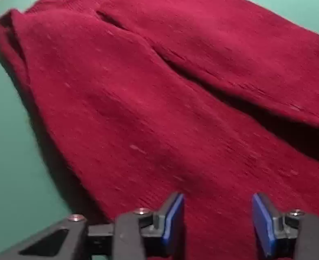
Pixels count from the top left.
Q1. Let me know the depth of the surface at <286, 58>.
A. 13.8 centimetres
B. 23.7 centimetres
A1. B.

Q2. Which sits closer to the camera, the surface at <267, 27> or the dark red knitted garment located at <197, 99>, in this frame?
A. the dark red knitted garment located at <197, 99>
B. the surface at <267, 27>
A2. A.

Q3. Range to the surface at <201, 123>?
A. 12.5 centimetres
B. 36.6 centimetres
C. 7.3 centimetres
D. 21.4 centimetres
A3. D.

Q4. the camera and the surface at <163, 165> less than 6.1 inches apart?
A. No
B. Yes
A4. A.

